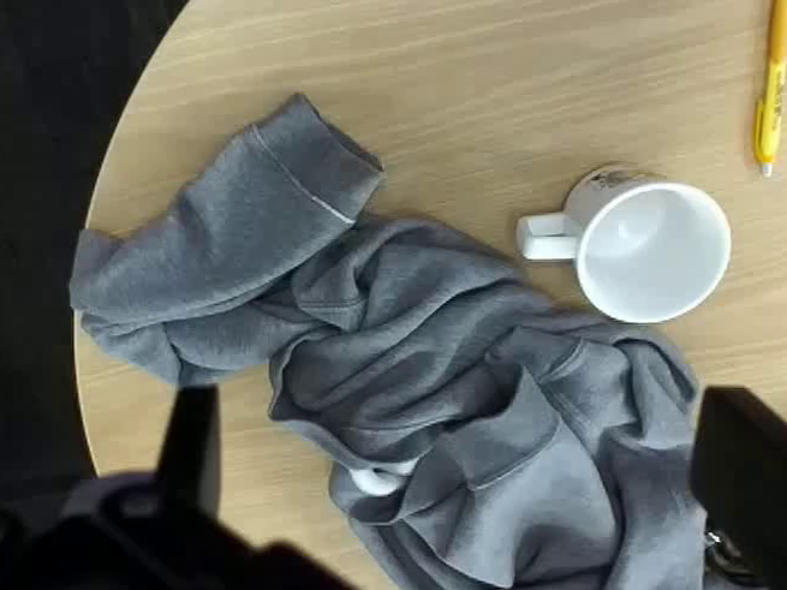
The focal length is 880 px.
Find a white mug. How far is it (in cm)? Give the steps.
Position in the image: (643, 245)
Endpoints: (568, 194), (711, 292)
Size in pixels = sqrt((711 - 568)^2 + (292 - 194)^2) = 173 px
Real size ≈ 11.3 cm
Depth = focal length * real size / size in pixels = 880 * 11.3 / 173 = 57.5 cm
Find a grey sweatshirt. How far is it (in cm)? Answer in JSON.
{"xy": [529, 453], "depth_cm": 61.9}
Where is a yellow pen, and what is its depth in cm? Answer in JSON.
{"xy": [774, 64], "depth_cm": 59.0}
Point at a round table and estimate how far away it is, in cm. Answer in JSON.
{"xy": [499, 28], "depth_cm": 59.3}
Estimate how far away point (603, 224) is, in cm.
62.4
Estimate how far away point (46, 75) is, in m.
1.37
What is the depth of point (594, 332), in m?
0.62
